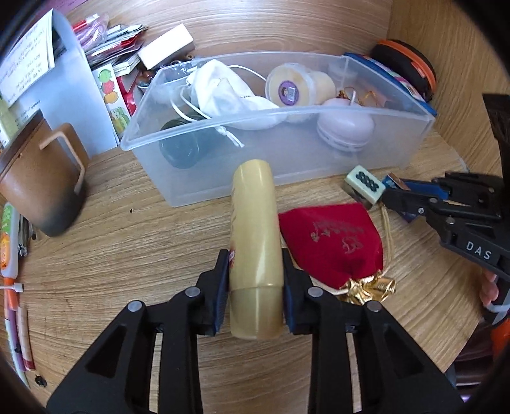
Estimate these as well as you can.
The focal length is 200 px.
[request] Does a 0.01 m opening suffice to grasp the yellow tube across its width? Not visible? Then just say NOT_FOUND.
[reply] no
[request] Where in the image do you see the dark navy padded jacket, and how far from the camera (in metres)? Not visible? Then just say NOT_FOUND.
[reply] NOT_FOUND
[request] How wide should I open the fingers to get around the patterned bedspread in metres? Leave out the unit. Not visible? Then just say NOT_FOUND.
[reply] NOT_FOUND
